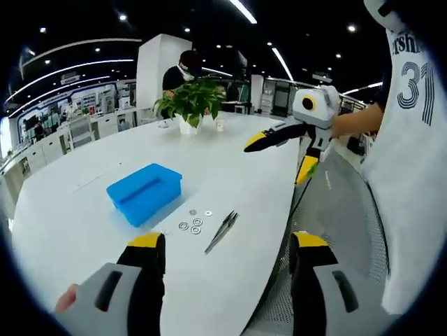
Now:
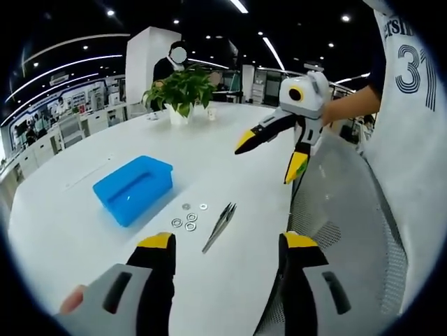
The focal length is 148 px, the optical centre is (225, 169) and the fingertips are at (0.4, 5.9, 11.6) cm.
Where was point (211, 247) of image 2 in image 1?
[213, 249]
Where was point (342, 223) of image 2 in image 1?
[337, 235]
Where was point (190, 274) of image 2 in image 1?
[191, 275]
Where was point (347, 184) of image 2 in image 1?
[345, 197]
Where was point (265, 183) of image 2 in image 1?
[268, 193]
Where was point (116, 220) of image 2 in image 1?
[128, 221]
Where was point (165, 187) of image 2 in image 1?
[174, 193]
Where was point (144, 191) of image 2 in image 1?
[155, 196]
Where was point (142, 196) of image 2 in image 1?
[153, 200]
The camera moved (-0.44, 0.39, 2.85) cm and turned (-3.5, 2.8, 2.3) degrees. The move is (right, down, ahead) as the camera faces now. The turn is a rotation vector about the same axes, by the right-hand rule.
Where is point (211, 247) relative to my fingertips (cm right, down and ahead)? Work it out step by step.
Same point in image 1: (213, 249)
Lens distortion: too large to triangulate
Depth by eye ≈ 20.8 cm
Right of the camera ≈ -2.1 cm
Down from the camera ≈ 12.2 cm
Offset = (right, down, depth) − fingertips = (-2.1, 12.2, 20.8) − (0.4, 5.9, 11.6) = (-2.5, 6.3, 9.2) cm
Would closing now pinch that exact spot? no
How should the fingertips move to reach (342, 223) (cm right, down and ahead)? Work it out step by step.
Same point in image 1: (337, 235)
Lens distortion: too large to triangulate
Depth by eye ≈ 18.1 cm
Right of the camera ≈ 20.3 cm
Down from the camera ≈ 9.4 cm
Offset = (right, down, depth) − fingertips = (20.3, 9.4, 18.1) − (0.4, 5.9, 11.6) = (19.9, 3.5, 6.5) cm
Would closing now pinch that exact spot? no
